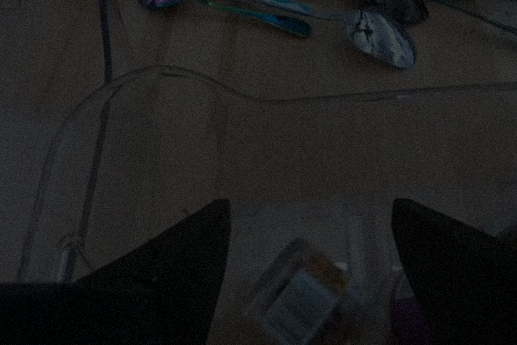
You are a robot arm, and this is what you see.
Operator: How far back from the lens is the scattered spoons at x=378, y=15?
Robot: It's roughly 25.2 centimeters from the lens.
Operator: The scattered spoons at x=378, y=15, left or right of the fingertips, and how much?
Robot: Just about 6.2 centimeters right.
